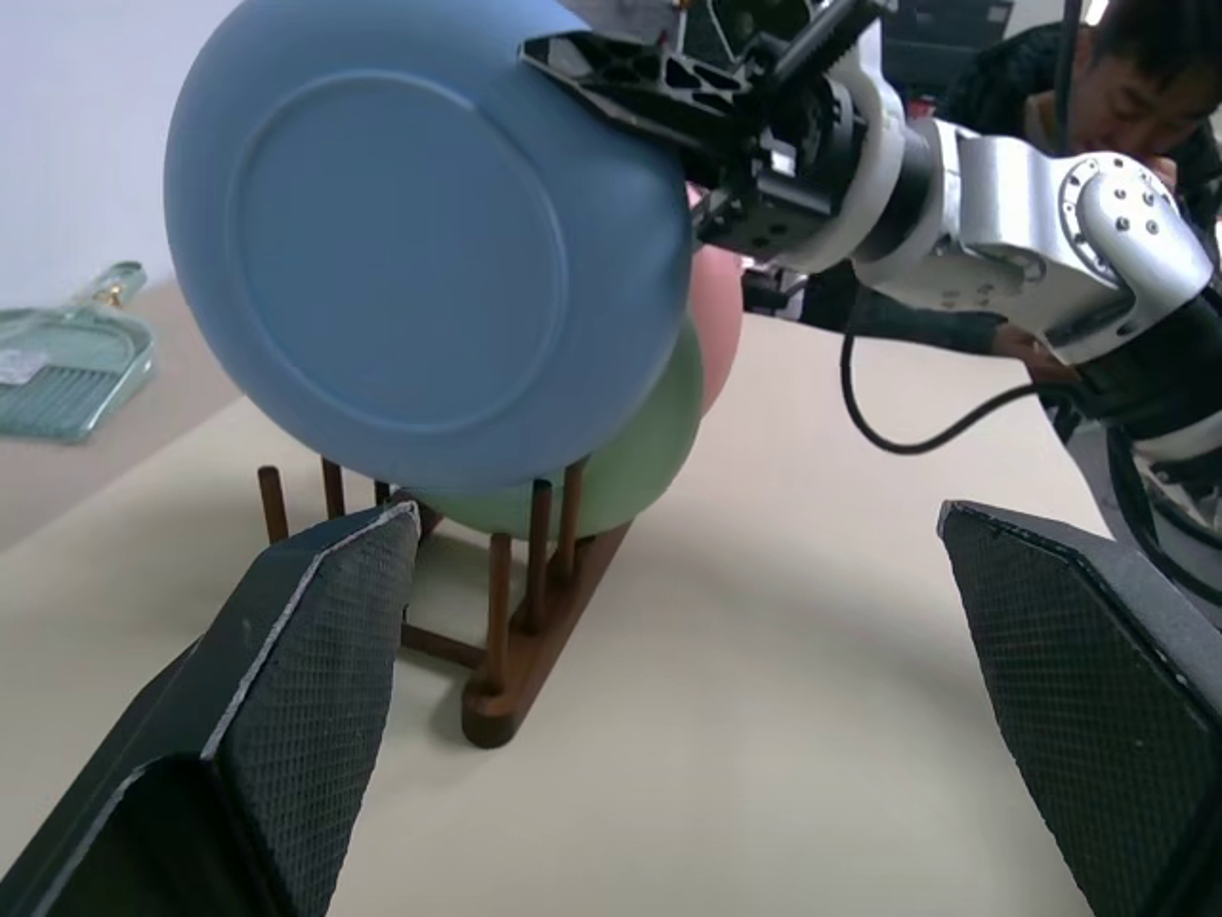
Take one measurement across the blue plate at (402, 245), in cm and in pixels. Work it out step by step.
Real span ≈ 17.1 cm
Opposite edges: (170, 245), (690, 245)
Apparent span = 690 − 170 = 520 px
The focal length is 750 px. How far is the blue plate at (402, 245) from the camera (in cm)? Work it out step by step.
Depth = focal length × real span ÷ apparent span = 750 × 17.1 ÷ 520 = 24.7 cm
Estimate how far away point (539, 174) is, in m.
0.212
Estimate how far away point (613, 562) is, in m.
0.406
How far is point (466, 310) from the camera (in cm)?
22.9
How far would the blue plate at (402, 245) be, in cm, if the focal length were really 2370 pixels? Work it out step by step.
Depth = focal length × real span ÷ apparent span = 2370 × 17.1 ÷ 520 = 77.9 cm
